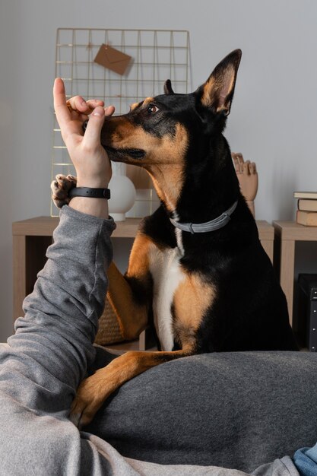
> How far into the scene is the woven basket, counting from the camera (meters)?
2.71 meters
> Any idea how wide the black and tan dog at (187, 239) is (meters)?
0.39 meters
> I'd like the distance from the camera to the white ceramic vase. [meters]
2.69 meters
